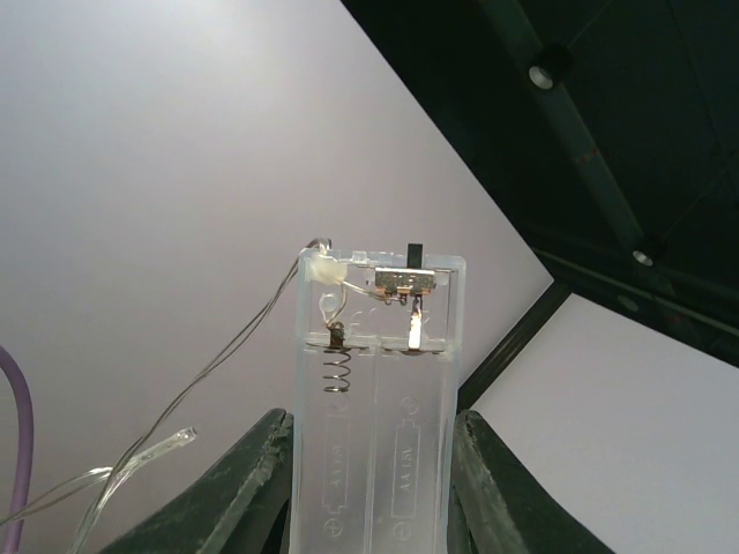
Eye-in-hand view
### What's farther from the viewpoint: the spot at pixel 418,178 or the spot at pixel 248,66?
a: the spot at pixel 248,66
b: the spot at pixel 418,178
b: the spot at pixel 418,178

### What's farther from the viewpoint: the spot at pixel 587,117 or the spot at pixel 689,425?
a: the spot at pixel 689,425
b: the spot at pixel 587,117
b: the spot at pixel 587,117

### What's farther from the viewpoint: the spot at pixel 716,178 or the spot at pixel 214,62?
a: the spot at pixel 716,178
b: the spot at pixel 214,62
a: the spot at pixel 716,178

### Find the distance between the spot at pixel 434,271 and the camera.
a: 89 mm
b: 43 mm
a: 89 mm

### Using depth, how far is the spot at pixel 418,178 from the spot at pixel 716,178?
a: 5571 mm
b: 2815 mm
b: 2815 mm

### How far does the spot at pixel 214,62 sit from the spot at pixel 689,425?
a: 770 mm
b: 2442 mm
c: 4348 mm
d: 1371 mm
a: 770 mm

